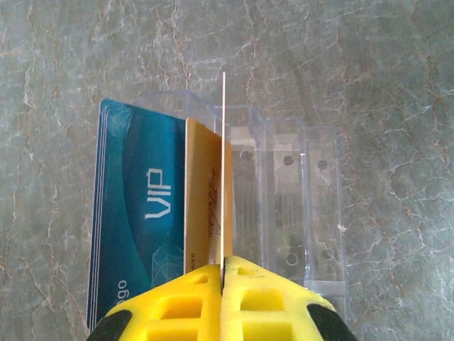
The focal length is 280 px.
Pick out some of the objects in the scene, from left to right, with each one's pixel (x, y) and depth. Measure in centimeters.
1. blue VIP card: [137, 237], 10.9 cm
2. clear plastic card holder: [288, 218], 19.6 cm

